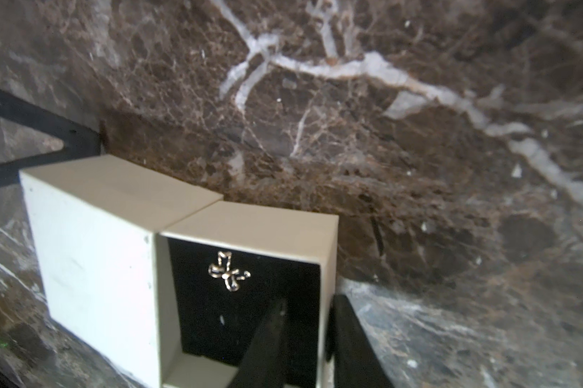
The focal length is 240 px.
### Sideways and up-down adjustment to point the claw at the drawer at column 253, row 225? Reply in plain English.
For the TCP to aim directly at the drawer at column 253, row 225, the required in-plane correction is 0.9 inches left and 1.2 inches up.

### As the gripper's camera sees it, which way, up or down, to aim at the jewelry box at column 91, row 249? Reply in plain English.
For pointing at the jewelry box at column 91, row 249, the required shift in the wrist image is up.

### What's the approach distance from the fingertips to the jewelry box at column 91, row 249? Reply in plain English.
The along-axis distance from the fingertips to the jewelry box at column 91, row 249 works out to 0.4 inches.

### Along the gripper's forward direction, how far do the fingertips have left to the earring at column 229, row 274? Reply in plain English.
The forward distance from the fingertips along the gripper's axis to the earring at column 229, row 274 is 0.4 inches.

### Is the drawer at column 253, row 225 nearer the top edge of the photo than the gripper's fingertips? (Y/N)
Y.

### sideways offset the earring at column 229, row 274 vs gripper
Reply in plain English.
The lateral offset of the earring at column 229, row 274 from the gripper fingertips is 1.3 inches left.

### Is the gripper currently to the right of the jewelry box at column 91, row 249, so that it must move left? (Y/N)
Y

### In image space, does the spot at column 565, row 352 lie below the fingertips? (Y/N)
Y.

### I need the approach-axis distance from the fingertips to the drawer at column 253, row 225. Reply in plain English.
The forward distance from the fingertips along the gripper's axis to the drawer at column 253, row 225 is 0.4 inches.

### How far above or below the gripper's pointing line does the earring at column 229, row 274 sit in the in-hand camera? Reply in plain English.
In the gripper's frame, the earring at column 229, row 274 sits relative to its pointing line, up or down, at 0.3 inches up.

